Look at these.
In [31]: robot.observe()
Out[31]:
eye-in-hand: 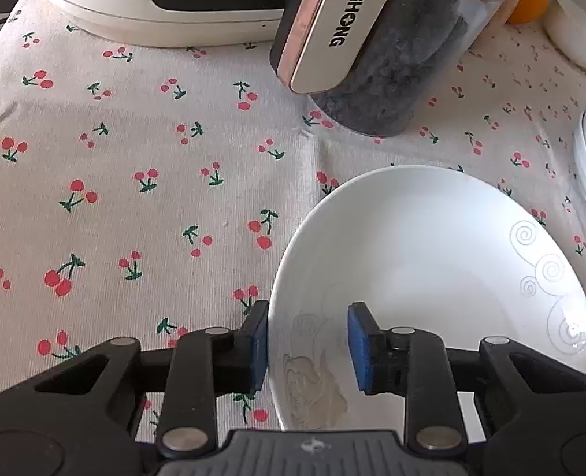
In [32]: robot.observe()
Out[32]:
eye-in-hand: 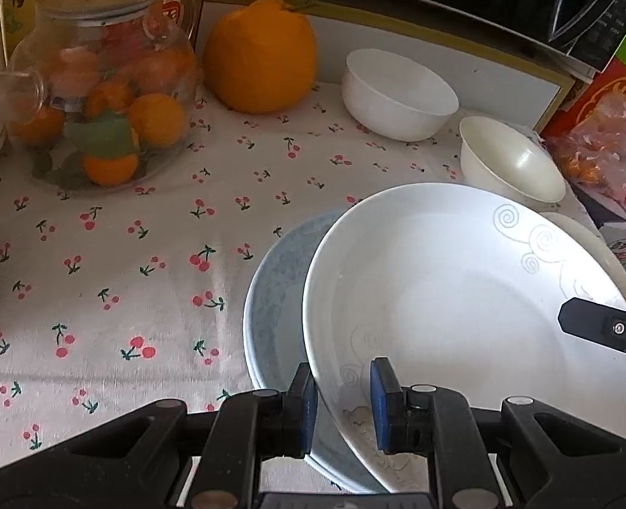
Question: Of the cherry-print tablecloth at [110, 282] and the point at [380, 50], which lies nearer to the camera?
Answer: Looks like the cherry-print tablecloth at [110, 282].

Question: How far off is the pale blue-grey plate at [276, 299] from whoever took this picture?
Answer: Close to 8 inches.

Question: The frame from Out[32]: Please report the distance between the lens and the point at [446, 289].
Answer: 8 inches or so.

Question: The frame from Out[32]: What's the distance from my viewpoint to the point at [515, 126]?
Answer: Estimated at 19 inches.

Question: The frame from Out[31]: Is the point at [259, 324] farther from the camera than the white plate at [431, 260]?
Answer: No.

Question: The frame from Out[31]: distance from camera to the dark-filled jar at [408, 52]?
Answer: It's roughly 7 inches from the lens.

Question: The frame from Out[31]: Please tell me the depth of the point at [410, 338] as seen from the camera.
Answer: Estimated at 4 inches.

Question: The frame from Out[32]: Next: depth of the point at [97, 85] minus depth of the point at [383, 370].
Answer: Roughly 4 inches farther from the camera.

